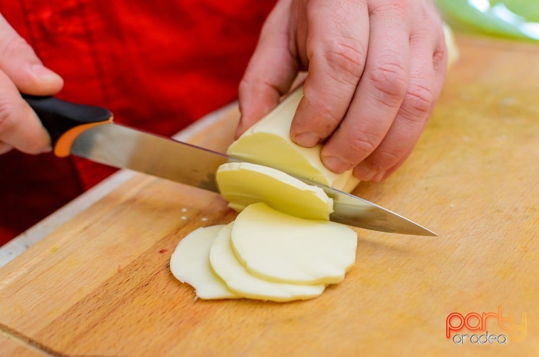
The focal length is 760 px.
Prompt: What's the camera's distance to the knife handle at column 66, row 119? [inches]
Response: 16.7in

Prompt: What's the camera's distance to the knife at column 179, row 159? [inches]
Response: 17.1in

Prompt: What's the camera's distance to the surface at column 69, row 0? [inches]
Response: 18.5in

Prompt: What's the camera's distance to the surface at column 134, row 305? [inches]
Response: 14.9in

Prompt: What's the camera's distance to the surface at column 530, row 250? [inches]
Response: 15.4in

